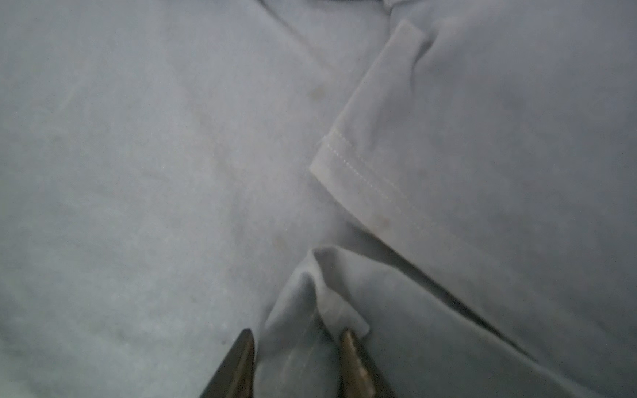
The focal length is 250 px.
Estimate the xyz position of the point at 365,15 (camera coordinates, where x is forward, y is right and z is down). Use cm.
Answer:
(14.0, 2.5, -9.6)

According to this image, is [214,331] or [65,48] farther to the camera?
[65,48]

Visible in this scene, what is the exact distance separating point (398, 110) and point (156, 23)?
16.3 centimetres

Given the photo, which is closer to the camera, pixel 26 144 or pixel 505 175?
pixel 505 175

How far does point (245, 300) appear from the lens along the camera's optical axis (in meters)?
0.107

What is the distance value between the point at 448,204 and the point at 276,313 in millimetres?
86

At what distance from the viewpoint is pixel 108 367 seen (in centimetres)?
10.4

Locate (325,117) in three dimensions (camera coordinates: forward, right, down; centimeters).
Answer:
(12.6, 0.3, -3.9)

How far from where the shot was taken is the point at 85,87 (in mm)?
148

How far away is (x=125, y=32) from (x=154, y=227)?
0.433ft

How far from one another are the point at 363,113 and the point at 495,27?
3.07 inches

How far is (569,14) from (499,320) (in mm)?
140

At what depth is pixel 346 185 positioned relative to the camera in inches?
4.58

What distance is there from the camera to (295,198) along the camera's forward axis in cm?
11.7

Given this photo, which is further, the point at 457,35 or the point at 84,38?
the point at 84,38

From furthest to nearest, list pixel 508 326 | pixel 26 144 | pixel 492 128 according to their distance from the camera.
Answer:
pixel 26 144, pixel 492 128, pixel 508 326

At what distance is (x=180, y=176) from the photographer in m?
0.125

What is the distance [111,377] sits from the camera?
103 mm

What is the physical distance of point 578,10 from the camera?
13.0 cm

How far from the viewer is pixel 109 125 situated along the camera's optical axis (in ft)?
0.452

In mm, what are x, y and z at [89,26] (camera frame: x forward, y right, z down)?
(161, -160, -113)

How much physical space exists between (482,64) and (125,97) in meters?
0.198

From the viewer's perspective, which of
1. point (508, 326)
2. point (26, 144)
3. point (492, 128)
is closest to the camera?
point (508, 326)
